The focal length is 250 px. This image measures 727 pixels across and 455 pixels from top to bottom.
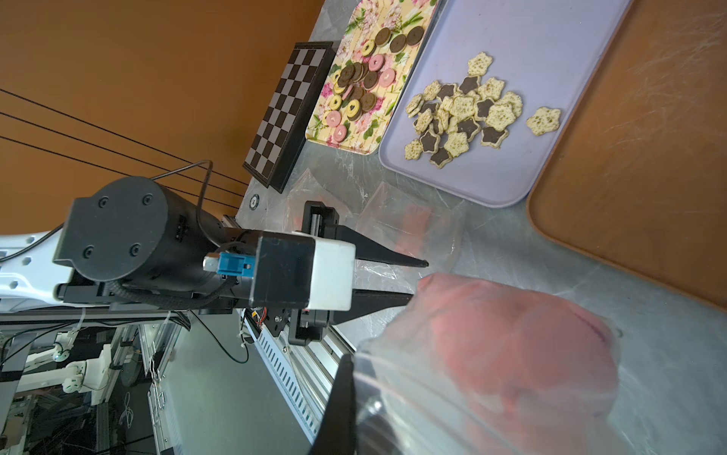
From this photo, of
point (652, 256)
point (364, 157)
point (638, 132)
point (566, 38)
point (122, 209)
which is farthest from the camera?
point (364, 157)

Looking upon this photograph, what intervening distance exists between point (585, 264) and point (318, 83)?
1.721 ft

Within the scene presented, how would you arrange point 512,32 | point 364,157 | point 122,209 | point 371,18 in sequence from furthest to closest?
point 371,18 > point 364,157 > point 512,32 > point 122,209

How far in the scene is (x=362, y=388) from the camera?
74 millimetres

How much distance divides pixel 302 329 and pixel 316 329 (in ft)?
0.051

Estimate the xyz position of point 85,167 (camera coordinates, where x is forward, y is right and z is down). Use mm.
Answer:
(525, -559, -104)

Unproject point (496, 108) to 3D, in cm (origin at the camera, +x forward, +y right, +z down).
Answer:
(30.3, 16.8, -12.6)

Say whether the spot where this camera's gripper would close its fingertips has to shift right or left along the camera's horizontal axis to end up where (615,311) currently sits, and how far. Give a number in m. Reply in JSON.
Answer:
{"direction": "right", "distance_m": 0.226}

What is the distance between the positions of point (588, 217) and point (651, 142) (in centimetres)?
7.7

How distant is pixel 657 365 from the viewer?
7.92 inches

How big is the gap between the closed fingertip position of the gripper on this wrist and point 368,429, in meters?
0.034

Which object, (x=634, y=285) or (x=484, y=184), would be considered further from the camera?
(x=484, y=184)

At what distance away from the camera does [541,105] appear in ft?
0.952

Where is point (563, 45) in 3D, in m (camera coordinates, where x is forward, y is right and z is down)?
(0.289, 0.237, -0.187)

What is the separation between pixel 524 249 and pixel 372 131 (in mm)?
288

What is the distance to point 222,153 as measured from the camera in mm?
683

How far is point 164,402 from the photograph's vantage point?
0.712 m

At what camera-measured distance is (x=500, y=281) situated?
11.01 inches

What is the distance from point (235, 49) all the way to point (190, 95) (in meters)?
0.152

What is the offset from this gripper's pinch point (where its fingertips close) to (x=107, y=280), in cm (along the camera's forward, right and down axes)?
(4.0, -13.3, -2.2)

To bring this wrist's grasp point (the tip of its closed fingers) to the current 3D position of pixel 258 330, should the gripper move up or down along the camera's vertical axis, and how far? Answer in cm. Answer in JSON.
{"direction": "down", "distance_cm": 15.8}

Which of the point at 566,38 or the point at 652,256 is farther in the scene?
the point at 566,38

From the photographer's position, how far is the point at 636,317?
8.38 inches

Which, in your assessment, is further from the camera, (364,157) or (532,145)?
(364,157)

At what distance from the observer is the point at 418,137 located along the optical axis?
1.249 feet

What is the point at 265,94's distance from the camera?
2.306 feet

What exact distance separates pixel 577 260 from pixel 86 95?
32.16 inches
